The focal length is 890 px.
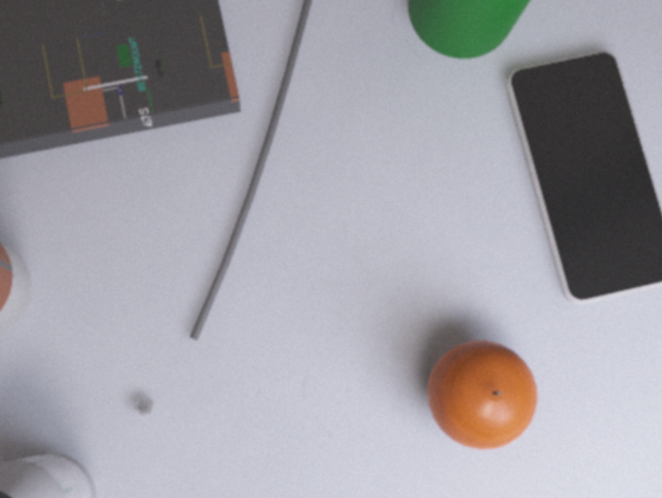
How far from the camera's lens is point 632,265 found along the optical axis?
21.47 inches

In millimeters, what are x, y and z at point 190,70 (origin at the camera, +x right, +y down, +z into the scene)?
(-83, -106, 528)

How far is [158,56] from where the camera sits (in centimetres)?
52.9

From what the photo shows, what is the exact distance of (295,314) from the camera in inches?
21.00

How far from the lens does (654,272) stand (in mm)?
546

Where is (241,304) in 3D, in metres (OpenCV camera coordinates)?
(-0.053, 0.033, 0.532)

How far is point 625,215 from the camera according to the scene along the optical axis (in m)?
0.551

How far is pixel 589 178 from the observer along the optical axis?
55.3cm

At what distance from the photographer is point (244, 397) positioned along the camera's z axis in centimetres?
52.2

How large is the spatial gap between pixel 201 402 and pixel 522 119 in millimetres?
260

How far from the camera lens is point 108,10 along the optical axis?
20.92 inches

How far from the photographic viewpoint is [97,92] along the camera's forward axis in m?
0.522

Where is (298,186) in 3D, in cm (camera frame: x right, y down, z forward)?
(-2.0, -3.8, 54.8)
